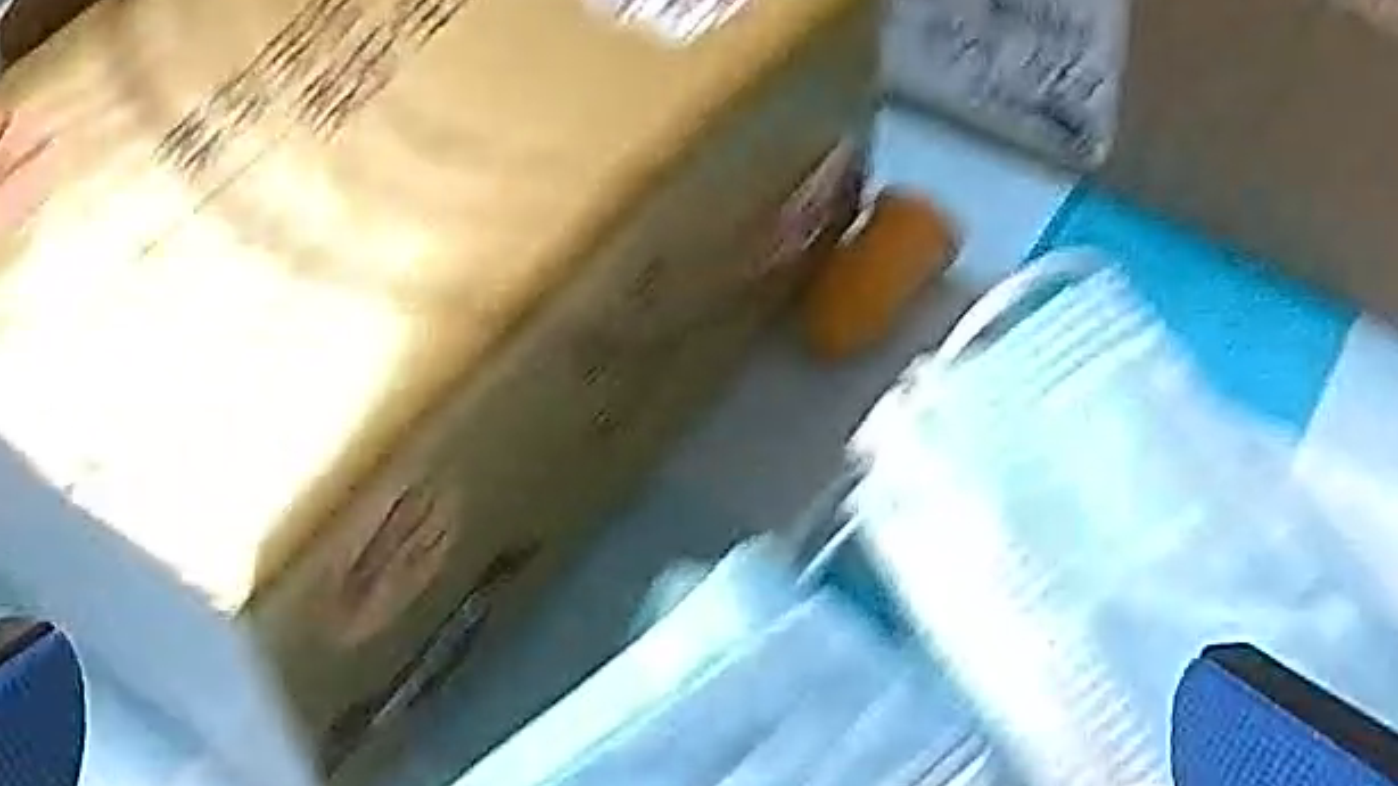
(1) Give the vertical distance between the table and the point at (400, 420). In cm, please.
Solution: 6.0
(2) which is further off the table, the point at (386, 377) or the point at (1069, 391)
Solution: point at (386, 377)
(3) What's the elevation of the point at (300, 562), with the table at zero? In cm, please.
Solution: 5.8
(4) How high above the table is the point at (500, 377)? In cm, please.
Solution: 5.5
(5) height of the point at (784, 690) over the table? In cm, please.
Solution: 3.2
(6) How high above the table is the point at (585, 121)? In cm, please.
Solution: 6.2
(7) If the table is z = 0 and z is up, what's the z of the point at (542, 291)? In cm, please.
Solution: 5.9
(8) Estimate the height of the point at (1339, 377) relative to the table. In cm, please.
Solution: 0.0
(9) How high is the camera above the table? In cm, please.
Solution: 21.2
